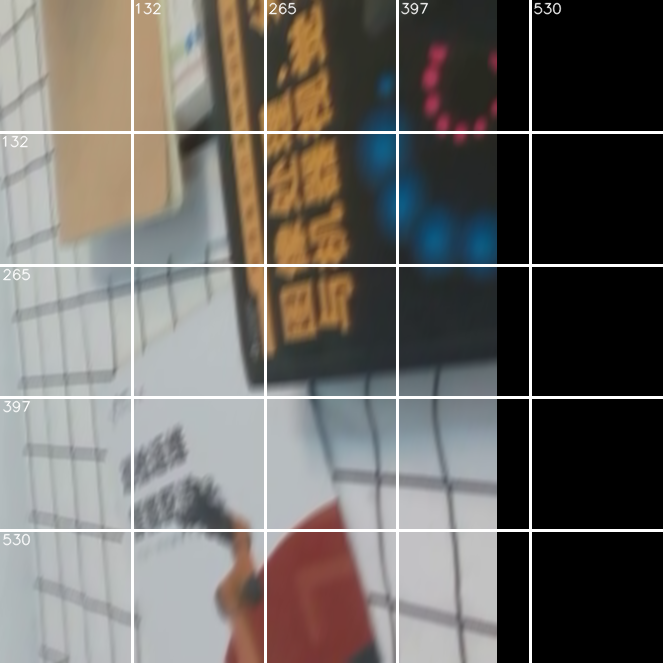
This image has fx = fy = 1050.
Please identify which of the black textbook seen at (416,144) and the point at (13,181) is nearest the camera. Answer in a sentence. The black textbook seen at (416,144) is nearer.
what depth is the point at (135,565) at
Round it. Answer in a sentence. It's 61cm away.
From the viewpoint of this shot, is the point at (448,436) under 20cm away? no
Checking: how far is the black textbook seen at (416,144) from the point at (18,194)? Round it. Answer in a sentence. My estimate is 47cm.
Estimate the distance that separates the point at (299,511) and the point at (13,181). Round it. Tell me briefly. Around 40cm, point to point.
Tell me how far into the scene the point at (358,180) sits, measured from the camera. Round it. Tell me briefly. Around 35cm.
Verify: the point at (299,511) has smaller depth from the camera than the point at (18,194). yes
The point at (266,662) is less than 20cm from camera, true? no
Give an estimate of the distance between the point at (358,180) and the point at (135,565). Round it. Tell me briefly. Roughly 33cm in a straight line.
